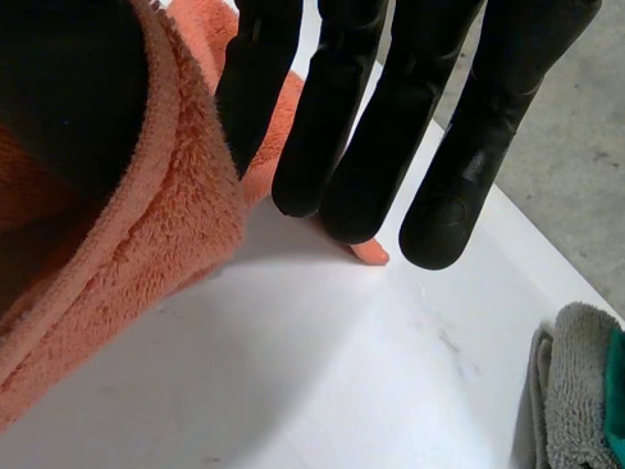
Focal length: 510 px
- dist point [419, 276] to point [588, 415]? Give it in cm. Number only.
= 13.5
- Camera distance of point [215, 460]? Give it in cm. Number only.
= 17.7
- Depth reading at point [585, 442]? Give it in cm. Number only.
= 24.9
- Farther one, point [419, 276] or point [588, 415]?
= point [419, 276]
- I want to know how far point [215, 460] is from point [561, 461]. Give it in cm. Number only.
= 17.9
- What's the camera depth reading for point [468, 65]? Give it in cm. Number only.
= 64.5
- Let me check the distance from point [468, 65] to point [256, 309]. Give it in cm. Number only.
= 52.1
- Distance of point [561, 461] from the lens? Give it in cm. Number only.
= 25.4
